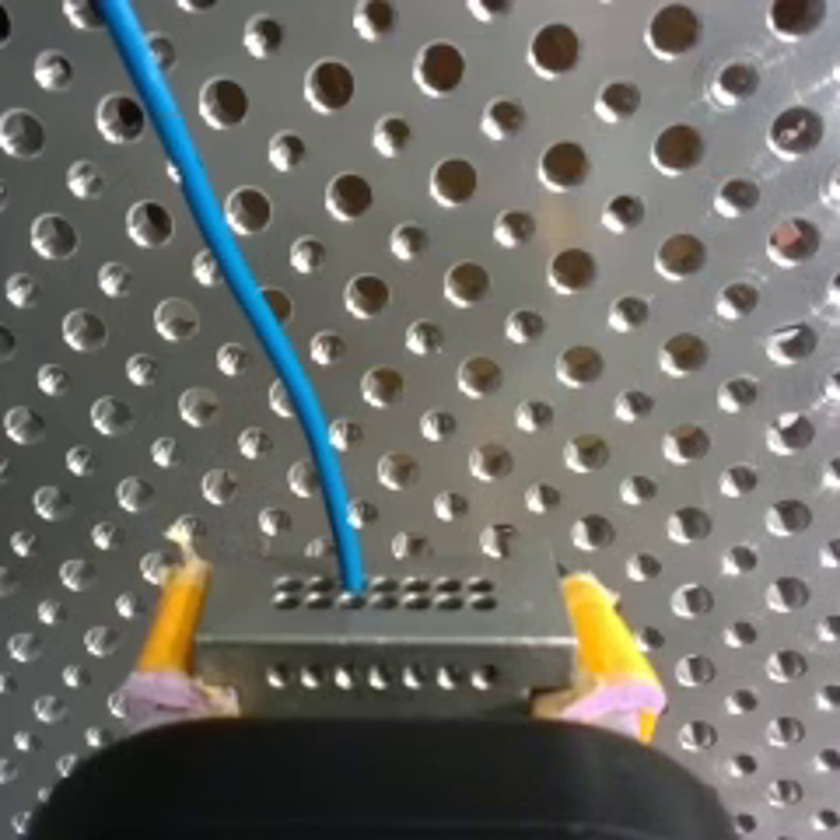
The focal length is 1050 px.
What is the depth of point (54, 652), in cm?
26.3
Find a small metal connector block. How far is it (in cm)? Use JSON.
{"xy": [442, 645], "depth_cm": 12.1}
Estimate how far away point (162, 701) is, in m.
0.123
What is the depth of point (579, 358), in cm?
21.5
